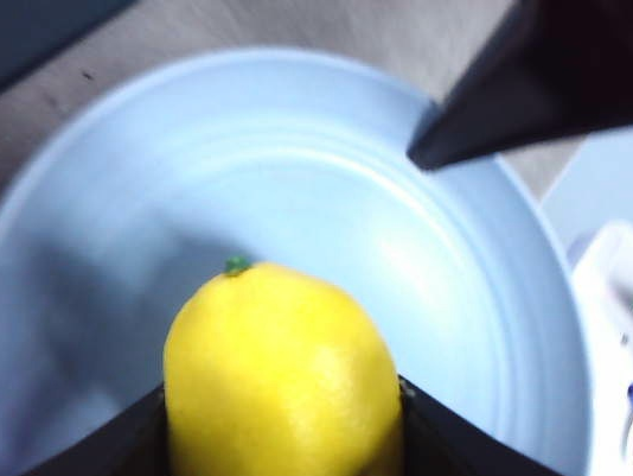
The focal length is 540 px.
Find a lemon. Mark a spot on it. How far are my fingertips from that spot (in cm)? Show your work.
Where the fingertips would meet: pixel (290, 415), depth ≈ 12.3 cm
Lemon: pixel (281, 385), depth ≈ 9.8 cm
Ahead = object depth − fingertip depth = 9.8 − 12.3 = -2.5 cm
Right of the fingertips ≈ -0.2 cm
Down from the fingertips ≈ -1.1 cm
Total distance = √(ahead² + right² + down²) = √((-2.5)² + (-0.2)² + (-1.1)²) = 2.7 cm
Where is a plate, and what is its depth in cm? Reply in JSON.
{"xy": [255, 153], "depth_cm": 20.1}
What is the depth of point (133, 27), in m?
0.312
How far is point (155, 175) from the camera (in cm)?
18.8
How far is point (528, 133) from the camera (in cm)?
14.1
